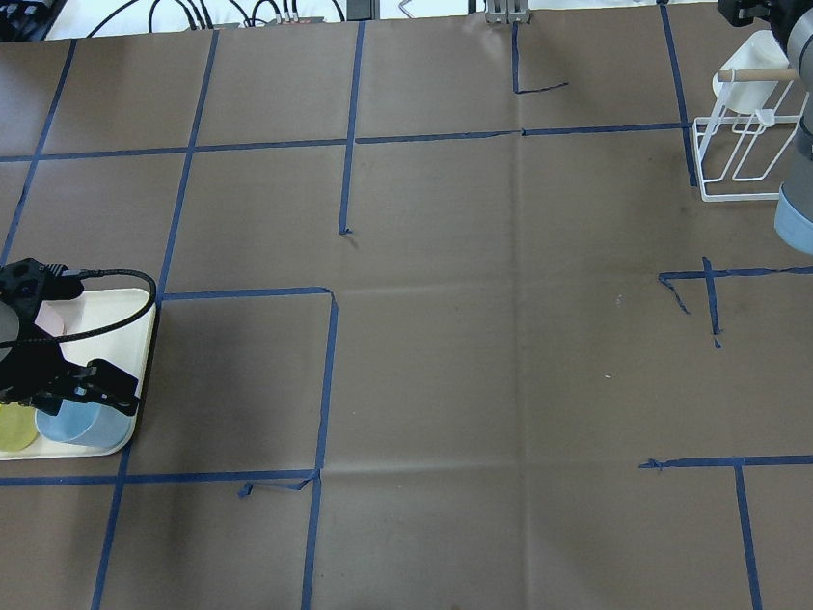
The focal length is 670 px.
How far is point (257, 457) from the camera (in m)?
0.806
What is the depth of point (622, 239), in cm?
90.4
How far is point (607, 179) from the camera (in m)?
0.943
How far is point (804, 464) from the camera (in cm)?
77.1
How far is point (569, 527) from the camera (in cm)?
75.1
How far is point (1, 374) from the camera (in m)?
0.601
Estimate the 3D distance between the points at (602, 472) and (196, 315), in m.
0.564
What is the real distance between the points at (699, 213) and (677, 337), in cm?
18.1
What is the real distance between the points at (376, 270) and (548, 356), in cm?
26.0
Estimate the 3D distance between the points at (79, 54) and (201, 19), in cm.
19.9
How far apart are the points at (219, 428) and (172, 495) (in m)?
0.091
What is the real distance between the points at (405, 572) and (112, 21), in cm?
111.1
